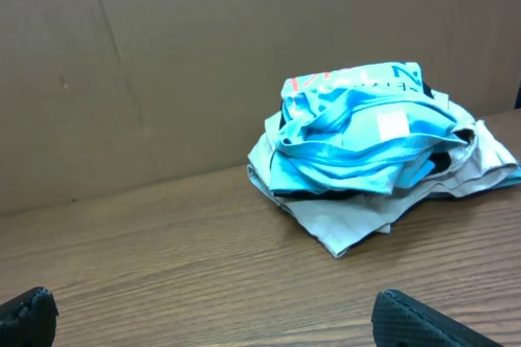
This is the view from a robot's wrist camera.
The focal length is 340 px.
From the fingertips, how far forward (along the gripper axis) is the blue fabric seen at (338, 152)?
25.1 centimetres

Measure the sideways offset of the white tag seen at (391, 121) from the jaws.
Right by 17.1 centimetres

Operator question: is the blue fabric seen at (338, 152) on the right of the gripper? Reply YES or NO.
YES

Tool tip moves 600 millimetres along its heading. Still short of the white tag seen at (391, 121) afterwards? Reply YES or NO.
NO

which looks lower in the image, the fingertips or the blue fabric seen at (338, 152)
The fingertips

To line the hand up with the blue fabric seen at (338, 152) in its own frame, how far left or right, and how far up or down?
Right by 12.3 centimetres / down by 4.2 centimetres

